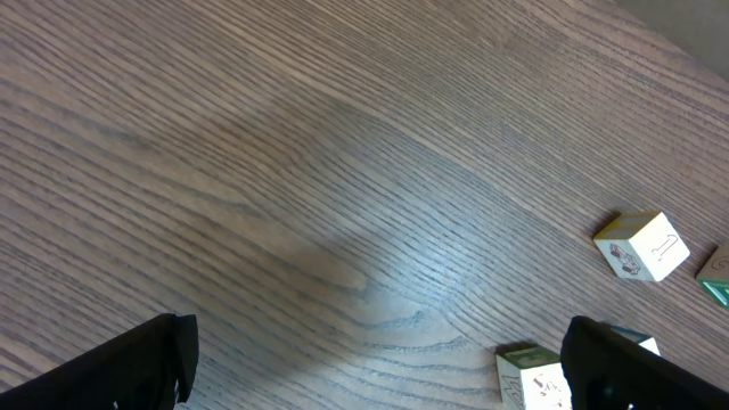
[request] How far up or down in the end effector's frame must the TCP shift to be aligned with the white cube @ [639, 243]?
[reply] Down by 4.1cm
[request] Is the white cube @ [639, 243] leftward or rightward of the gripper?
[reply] Right
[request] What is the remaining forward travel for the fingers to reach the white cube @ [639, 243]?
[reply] 11.2cm
